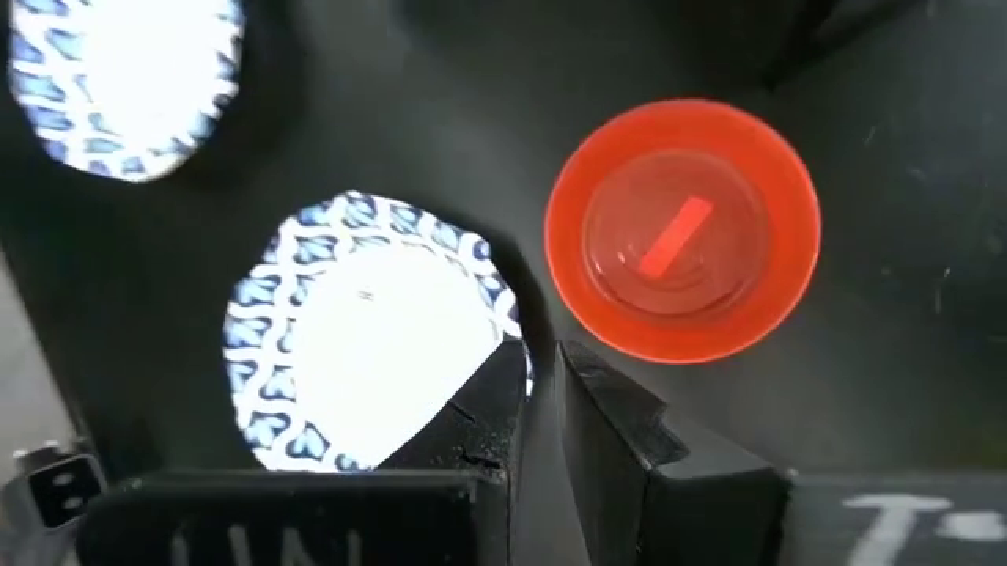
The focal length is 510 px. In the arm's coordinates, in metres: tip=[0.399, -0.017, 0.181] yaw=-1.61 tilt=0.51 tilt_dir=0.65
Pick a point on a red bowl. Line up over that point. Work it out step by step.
Red bowl: at (680, 230)
Where the gripper would land: (626, 327)
Error right in the picture: about 0.026 m
Error up in the picture: about 0.050 m
Picture right, in the arm's axes = (cos(yaw), sin(yaw)) = (cos(-1.61), sin(-1.61)) = (-0.039, -0.999)
Picture up, in the arm's axes = (-sin(yaw), cos(yaw)) = (0.999, -0.039)
Move = error right * picture right + error up * picture up = 0.026 * (-0.039, -0.999) + 0.050 * (0.999, -0.039) = (0.049, -0.028) m
New position = tip + move = (0.399, -0.017) + (0.049, -0.028) = (0.448, -0.045) m
Distance to move = sqrt(0.049^2 + (-0.028)^2) = 0.056 m
Lined up before the move (within 0.02 m)? 0.056 >= 0.02, so no
